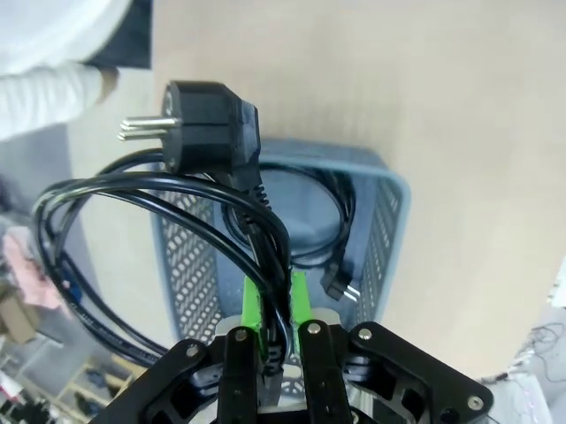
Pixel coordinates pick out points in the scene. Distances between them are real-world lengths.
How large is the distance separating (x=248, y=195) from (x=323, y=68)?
0.248m

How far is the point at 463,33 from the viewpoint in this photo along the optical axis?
0.874 ft

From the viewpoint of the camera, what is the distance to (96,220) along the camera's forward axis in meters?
1.547

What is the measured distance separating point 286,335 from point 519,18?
397 mm

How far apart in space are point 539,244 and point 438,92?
254 millimetres

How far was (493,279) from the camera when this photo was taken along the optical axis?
375mm

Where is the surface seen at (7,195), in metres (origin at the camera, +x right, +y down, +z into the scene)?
(-2.129, -0.165, 1.793)

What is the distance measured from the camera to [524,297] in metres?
0.375

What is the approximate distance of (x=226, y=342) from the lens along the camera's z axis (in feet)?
0.334

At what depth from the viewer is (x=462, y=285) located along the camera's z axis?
388 mm

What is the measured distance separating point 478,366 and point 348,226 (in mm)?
370

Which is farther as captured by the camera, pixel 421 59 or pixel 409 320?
pixel 409 320

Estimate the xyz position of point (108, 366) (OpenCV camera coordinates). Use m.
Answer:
(-1.562, 1.320, 2.325)

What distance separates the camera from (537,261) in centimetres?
34.9

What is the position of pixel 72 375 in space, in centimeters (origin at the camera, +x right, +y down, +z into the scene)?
(-233.4, 174.3, 265.5)

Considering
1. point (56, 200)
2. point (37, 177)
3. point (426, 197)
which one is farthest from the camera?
point (37, 177)

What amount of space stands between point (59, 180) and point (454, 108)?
201.5 cm

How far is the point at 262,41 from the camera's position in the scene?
0.317 m

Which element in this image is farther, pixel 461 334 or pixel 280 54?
pixel 461 334

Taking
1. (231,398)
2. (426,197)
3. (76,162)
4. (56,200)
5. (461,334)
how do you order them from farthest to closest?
(76,162)
(461,334)
(426,197)
(56,200)
(231,398)

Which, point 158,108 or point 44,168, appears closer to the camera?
point 158,108

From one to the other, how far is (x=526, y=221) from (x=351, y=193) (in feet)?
0.790

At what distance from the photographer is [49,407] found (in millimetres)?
2089
